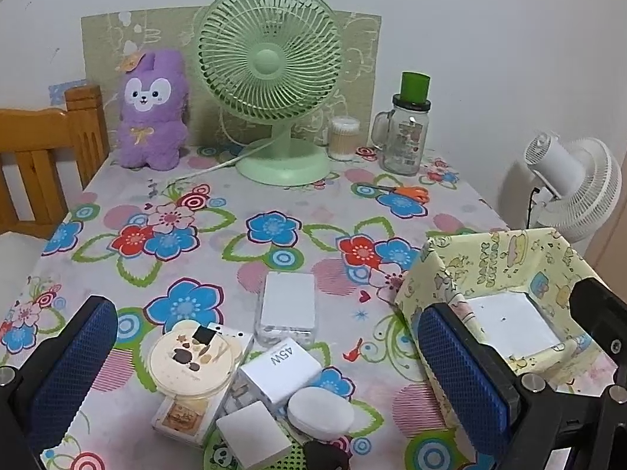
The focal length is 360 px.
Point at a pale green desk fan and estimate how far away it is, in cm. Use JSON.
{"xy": [269, 59], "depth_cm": 45.7}
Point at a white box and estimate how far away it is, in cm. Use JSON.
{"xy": [286, 368], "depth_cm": 27.8}
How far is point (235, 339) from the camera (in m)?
0.300
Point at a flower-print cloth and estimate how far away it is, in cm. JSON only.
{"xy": [190, 248], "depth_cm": 45.5}
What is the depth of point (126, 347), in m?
0.314
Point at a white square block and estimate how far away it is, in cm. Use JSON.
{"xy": [256, 440], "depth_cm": 21.5}
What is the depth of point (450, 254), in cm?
31.7
